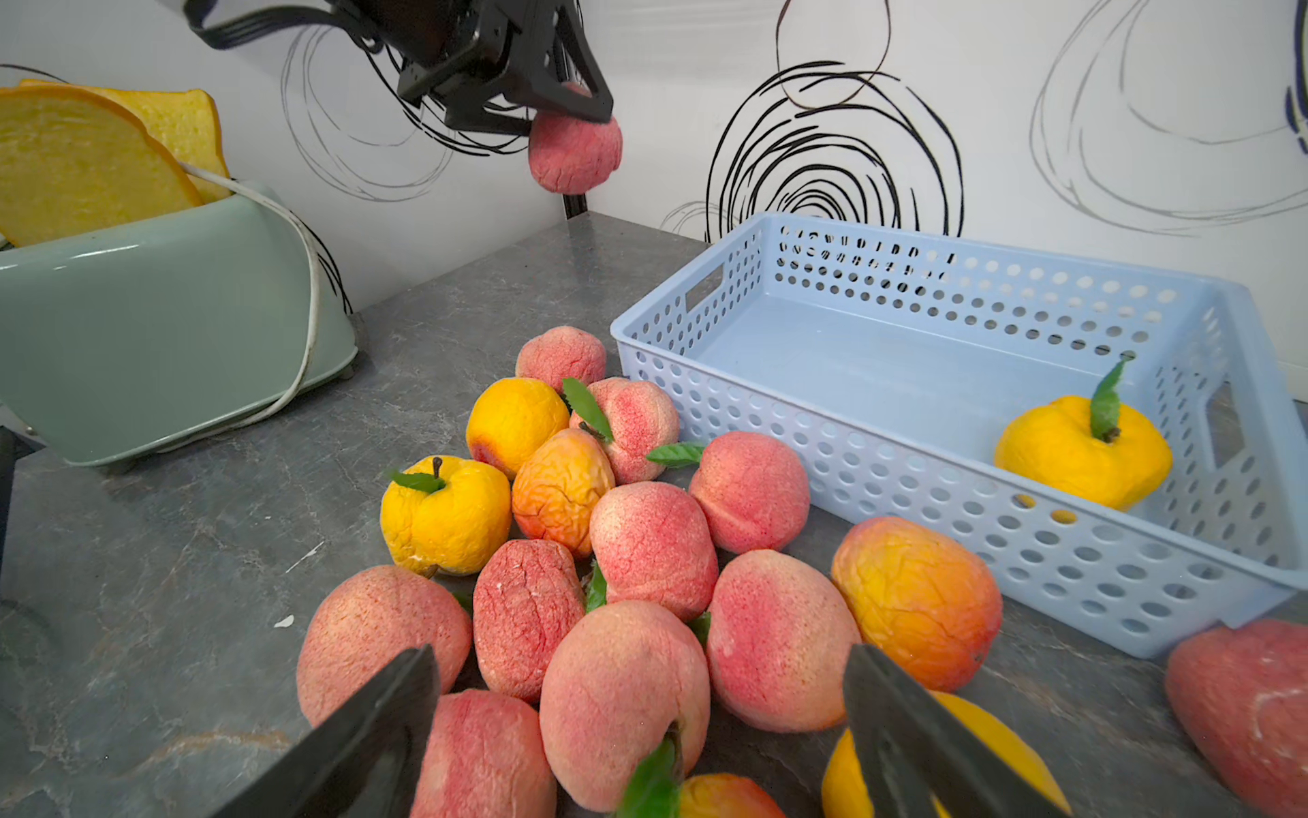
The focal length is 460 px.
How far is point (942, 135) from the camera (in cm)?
44.4
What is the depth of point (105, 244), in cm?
32.0
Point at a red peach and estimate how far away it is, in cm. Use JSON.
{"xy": [388, 611], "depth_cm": 20.2}
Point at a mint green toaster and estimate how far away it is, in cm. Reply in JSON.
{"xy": [157, 313], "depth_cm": 34.7}
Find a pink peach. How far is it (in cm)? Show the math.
Pixel: (629, 674)
Edges: (543, 741), (704, 657)
Apparent size = √((704 - 543)² + (741 - 657)²) = 182 px
True size ≈ 6.5 cm
Distance = focal length · true size / apparent size = 460 · 6.5 / 182 = 16.4 cm
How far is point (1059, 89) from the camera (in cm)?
37.8
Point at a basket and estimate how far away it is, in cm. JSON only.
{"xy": [874, 345], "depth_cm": 41.4}
